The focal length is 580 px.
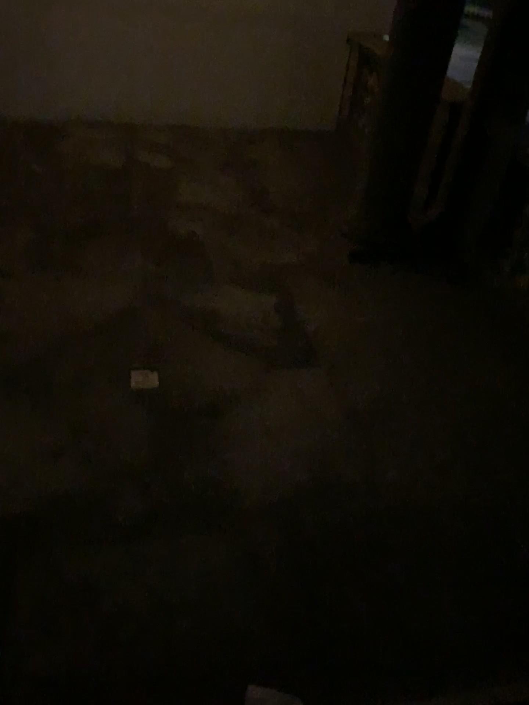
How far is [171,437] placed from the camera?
2699 mm

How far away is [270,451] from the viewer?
269 cm

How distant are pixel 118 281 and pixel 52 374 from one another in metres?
0.98

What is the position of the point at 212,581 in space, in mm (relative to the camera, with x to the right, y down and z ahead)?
(-189, 870, 2145)

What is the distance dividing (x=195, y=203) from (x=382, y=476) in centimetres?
298

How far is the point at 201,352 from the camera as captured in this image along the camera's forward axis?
3234 mm

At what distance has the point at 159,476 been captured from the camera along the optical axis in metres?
2.51

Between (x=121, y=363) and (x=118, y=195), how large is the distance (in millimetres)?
2154

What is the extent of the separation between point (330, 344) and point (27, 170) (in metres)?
3.19

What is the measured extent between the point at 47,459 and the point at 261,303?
1.69 meters

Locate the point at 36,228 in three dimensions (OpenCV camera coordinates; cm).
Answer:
(-164, -84, 419)

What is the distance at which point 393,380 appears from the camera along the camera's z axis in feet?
10.5

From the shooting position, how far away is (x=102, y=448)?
260 cm

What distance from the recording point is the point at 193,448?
2660 millimetres

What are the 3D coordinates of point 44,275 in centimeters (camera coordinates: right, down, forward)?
(-140, -44, 371)

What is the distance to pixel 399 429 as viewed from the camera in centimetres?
290

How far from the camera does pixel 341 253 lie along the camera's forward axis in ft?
14.3
